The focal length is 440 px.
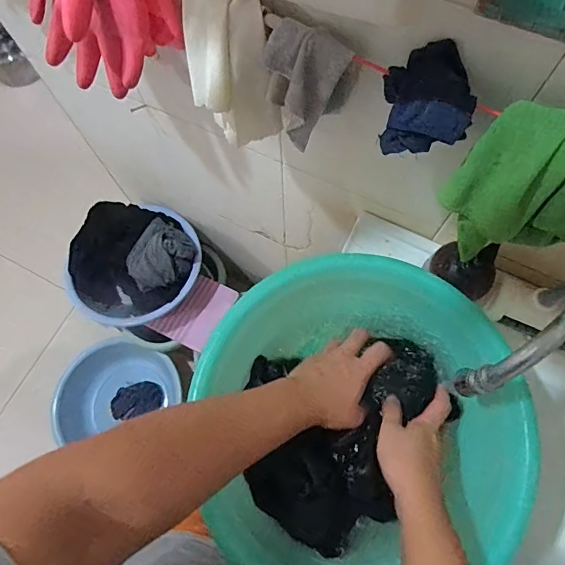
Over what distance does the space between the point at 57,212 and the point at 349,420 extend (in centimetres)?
142.9

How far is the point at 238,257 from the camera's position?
46.24 inches

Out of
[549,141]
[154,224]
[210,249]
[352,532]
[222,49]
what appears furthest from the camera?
[210,249]

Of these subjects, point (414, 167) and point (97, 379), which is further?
point (97, 379)

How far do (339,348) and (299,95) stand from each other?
0.291m

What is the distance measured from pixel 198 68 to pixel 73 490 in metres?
0.363

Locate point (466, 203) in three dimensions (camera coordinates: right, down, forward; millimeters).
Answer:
(174, -76, 416)

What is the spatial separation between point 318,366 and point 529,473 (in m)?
0.234

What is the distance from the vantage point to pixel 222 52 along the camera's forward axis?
15.57 inches

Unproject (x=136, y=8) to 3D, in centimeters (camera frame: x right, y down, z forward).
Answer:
(-14.4, -27.1, 41.9)

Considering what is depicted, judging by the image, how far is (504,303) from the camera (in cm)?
55.0

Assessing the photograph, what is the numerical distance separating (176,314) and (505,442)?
2.715 ft

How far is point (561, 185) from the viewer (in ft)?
1.147

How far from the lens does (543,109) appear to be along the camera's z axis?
0.325 meters

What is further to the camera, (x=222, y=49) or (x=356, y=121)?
(x=356, y=121)

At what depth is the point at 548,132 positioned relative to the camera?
327 mm

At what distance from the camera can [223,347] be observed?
489 millimetres

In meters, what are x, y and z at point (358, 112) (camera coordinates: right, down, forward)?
(0.095, -0.213, 0.536)

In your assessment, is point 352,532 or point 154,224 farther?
point 154,224

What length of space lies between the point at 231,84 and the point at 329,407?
344mm

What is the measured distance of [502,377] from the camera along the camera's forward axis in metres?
0.399

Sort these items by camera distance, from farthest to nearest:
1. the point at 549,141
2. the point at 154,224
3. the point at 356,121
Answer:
the point at 154,224 → the point at 356,121 → the point at 549,141

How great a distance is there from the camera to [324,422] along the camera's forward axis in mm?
481
